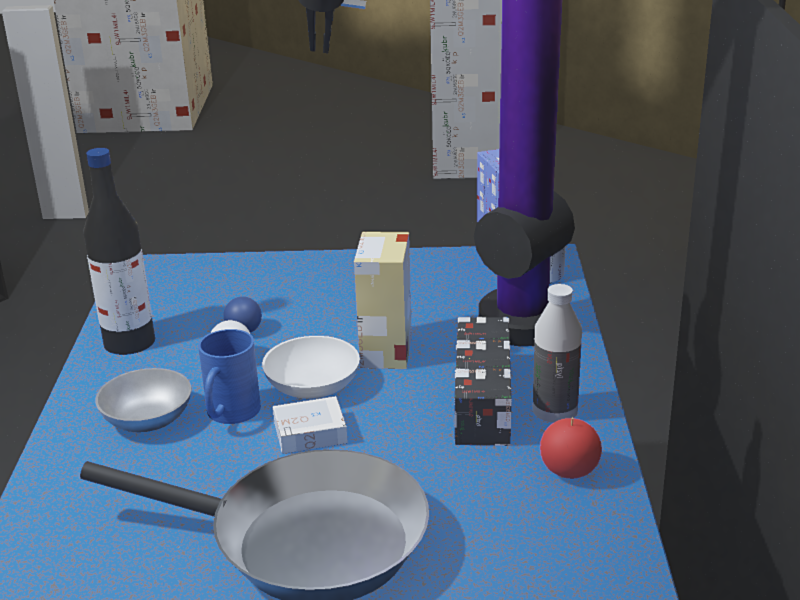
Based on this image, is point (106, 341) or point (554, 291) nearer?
point (554, 291)

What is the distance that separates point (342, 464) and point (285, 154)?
2.833m

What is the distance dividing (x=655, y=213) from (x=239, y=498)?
98.55 inches

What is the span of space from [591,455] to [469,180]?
8.384ft

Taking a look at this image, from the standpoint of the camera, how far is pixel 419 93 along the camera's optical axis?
4642 millimetres

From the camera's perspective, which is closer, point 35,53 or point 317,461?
point 317,461

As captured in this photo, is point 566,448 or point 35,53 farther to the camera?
point 35,53

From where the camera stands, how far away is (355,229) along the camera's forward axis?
3.552 meters

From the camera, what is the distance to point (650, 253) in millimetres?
3352

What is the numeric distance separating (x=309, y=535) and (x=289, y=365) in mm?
357

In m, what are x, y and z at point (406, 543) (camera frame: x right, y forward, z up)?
(0.007, 1.301, -0.274)

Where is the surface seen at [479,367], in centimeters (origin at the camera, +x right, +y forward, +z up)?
(10.3, 149.4, -8.7)

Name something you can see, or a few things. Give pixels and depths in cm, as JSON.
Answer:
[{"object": "bottle", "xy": [116, 264], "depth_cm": 161.7}, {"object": "bowl", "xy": [144, 399], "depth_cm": 157.0}]

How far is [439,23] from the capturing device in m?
3.618

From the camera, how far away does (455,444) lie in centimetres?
146.9

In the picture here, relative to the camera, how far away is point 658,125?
4.011 meters

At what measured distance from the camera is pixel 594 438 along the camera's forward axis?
1377 mm

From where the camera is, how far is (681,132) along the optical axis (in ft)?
12.996
